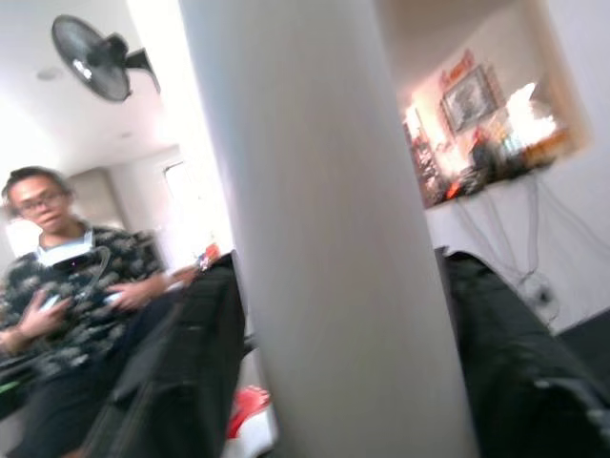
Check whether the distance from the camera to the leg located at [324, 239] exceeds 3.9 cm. Yes.
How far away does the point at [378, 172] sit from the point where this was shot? Roughly 6.2 cm.
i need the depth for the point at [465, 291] Roughly 6.9 cm.
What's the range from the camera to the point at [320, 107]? Roughly 6.3 cm.
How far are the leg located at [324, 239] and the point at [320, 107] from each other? Roughly 2.2 cm.
